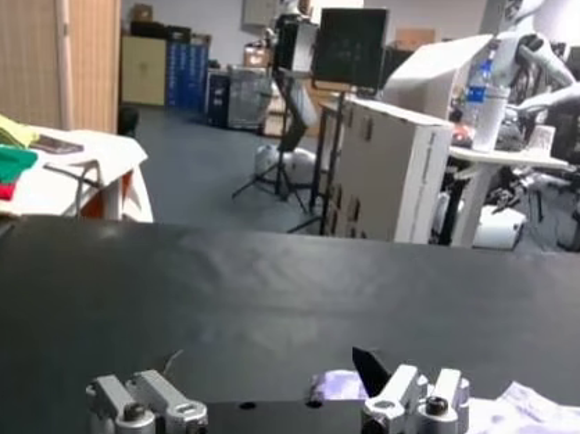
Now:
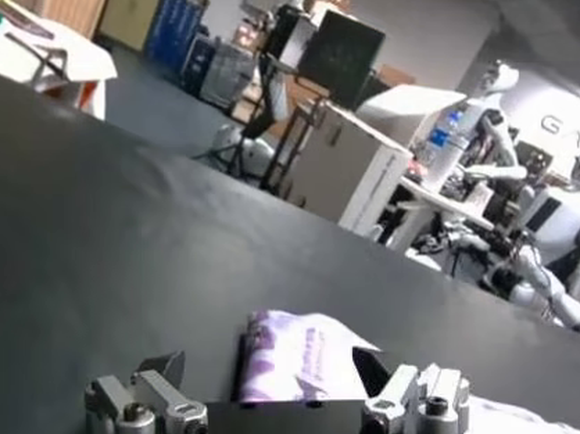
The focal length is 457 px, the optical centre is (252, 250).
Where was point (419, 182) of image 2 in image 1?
[470, 146]
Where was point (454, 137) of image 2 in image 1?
[492, 89]
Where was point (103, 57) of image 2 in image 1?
[131, 145]
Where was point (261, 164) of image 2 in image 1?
[306, 171]
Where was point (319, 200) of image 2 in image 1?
[372, 200]
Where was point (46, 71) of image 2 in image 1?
[85, 187]
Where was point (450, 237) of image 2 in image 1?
[523, 184]
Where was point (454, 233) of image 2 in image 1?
[526, 178]
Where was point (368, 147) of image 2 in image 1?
[404, 133]
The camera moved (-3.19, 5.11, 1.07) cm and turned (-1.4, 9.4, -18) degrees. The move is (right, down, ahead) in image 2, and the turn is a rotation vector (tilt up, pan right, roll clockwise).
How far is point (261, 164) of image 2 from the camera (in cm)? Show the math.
Match in image 1: (306, 171)
Lens distortion: small
Without the rotation = (306, 171) rotated by (1.4, -9.4, 18) degrees = (255, 169)
Parallax in x = 255 − 261 = -6 px, too small to triangulate
Depth ≈ 374.5 cm
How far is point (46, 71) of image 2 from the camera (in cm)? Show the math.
Match in image 1: (85, 187)
Lens distortion: small
Without the rotation = (85, 187) rotated by (1.4, -9.4, 18) degrees = (27, 106)
Parallax in y = 106 − 71 = 35 px
Pixels from centre = 106 − 250 = -144 px
Depth = (focal length × move down − pixels from centre × move ahead) / parallax = (457 × 5.11 − (-144) × 1.07) / 35 = (2335.27 − (-154.08)) / 35 = 2489.35 / 35 = 71.1 cm
